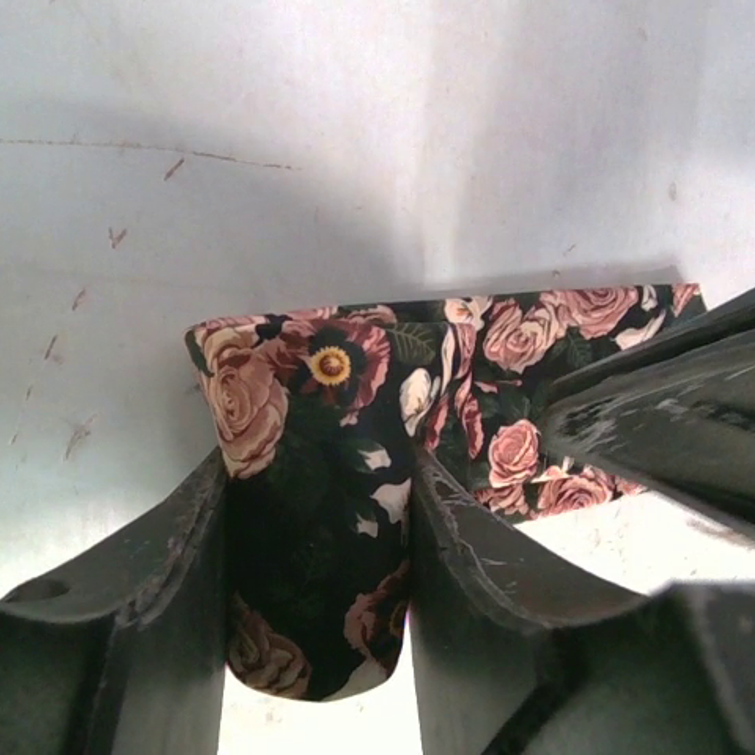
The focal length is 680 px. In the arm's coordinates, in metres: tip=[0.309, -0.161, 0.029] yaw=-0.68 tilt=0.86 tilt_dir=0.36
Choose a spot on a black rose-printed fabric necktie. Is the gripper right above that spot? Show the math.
Black rose-printed fabric necktie: pixel (337, 384)
Where the gripper would land: (275, 435)
Gap right in the picture: about -0.017 m (as if seen from straight overhead; perspective puts the point's pixel right of the landing spot)
Gap up in the picture: about 0.024 m
Picture right, in the arm's axes = (cos(yaw), sin(yaw)) = (cos(-0.68), sin(-0.68)) = (0.778, -0.629)
Picture up, in the arm's axes = (-sin(yaw), cos(yaw)) = (0.629, 0.778)
Move = gap right * picture right + gap up * picture up = -0.017 * (0.778, -0.629) + 0.024 * (0.629, 0.778) = (0.002, 0.029) m
Goal = tip + move = (0.309, -0.161) + (0.002, 0.029) = (0.311, -0.132) m
Distance to move = sqrt(0.002^2 + 0.029^2) = 0.029 m
Lined up (within 0.02 m)? 0.029 >= 0.02, so no
